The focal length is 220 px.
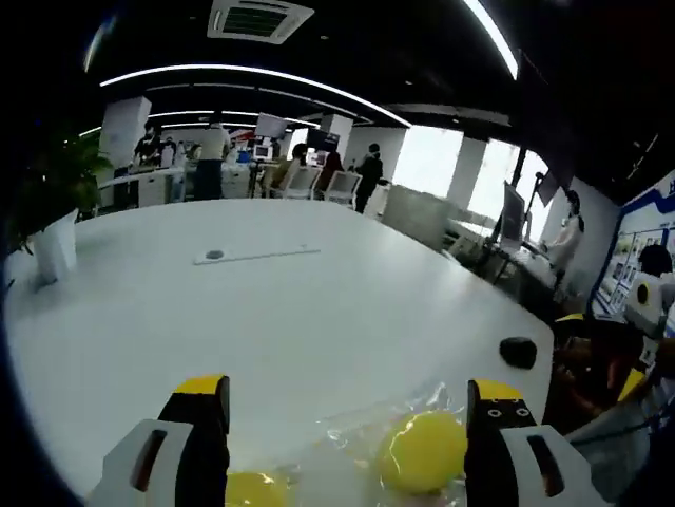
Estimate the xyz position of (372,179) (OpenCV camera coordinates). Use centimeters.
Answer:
(36.8, -148.5, 321.0)

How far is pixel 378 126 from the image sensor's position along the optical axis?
202.88 inches

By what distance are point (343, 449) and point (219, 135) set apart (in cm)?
271.3

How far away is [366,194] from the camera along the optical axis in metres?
3.35

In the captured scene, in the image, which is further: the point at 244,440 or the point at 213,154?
the point at 213,154

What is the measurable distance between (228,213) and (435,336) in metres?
0.69

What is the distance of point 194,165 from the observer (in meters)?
2.00

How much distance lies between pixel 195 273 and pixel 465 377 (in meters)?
0.46

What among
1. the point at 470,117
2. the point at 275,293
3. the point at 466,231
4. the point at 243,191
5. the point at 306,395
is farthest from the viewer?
the point at 470,117

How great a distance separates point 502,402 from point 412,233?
4.730 feet

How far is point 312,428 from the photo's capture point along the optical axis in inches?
6.58

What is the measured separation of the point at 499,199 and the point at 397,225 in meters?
3.54

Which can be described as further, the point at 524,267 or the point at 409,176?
the point at 409,176

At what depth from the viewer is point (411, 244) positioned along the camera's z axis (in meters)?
0.77

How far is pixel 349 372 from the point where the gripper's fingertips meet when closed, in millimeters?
129

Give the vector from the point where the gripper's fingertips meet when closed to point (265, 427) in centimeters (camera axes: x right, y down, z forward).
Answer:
(-7.2, 8.4, 3.1)

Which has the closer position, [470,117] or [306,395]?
[306,395]

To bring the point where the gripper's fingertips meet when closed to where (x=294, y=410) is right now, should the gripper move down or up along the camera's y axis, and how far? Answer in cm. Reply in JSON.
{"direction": "down", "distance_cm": 7.7}

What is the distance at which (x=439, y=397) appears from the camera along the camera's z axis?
0.22 metres

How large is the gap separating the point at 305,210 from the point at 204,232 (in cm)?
45.1

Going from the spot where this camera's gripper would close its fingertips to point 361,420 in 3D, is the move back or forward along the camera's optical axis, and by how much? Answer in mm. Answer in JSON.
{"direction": "forward", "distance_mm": 60}

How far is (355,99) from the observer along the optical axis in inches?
132.75

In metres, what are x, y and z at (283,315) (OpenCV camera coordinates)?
(-0.091, 0.055, 0.298)

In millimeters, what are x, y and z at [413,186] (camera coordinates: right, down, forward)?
(1541, -2108, 4847)

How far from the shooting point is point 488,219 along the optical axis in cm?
356.8

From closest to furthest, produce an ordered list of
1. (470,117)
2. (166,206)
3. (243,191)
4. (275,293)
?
(275,293) < (166,206) < (243,191) < (470,117)

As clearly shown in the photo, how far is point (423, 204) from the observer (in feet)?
4.69
